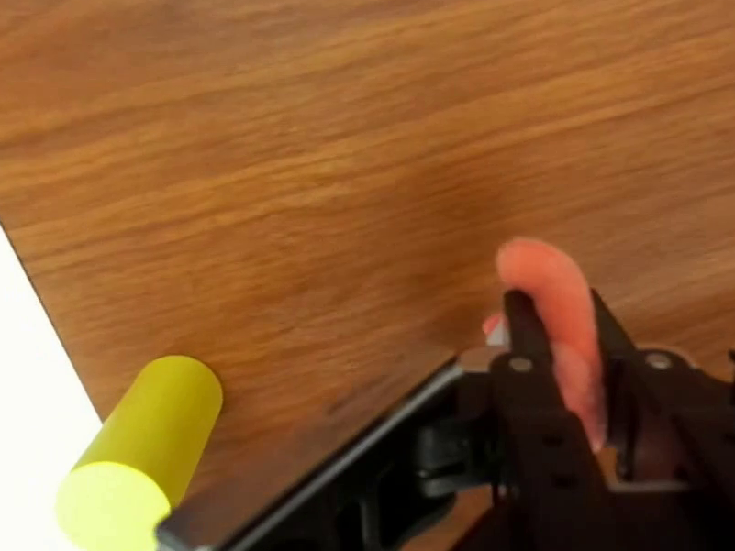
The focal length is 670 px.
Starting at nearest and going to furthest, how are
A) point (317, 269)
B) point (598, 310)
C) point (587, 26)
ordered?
point (598, 310), point (587, 26), point (317, 269)

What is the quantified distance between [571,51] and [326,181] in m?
0.089

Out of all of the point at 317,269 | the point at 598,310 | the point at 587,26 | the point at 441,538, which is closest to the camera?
the point at 441,538

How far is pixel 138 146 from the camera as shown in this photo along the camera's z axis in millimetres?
225

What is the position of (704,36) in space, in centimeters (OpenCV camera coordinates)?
(10.5, -7.5, 20.0)

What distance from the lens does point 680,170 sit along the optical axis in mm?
214

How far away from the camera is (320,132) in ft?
0.718

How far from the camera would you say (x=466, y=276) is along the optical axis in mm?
231

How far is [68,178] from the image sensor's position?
0.230 m

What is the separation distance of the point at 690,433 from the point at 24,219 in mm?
216

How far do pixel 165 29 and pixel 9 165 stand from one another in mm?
68

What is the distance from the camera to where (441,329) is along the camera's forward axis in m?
0.238

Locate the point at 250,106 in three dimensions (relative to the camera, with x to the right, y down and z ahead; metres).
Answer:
(-0.037, -0.054, 0.218)

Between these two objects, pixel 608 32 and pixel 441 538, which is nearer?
pixel 441 538

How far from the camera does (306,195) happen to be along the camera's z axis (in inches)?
8.89

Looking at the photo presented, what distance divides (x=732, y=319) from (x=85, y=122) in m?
0.228

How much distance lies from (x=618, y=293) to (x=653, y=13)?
3.65 inches

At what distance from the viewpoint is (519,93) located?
0.210 metres

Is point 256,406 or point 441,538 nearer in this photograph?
point 441,538

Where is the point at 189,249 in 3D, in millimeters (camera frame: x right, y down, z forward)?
(-59, -9, 235)

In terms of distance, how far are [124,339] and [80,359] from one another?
0.018 meters

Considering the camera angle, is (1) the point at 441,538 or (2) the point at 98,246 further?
(2) the point at 98,246

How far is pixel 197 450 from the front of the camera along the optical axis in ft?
0.725
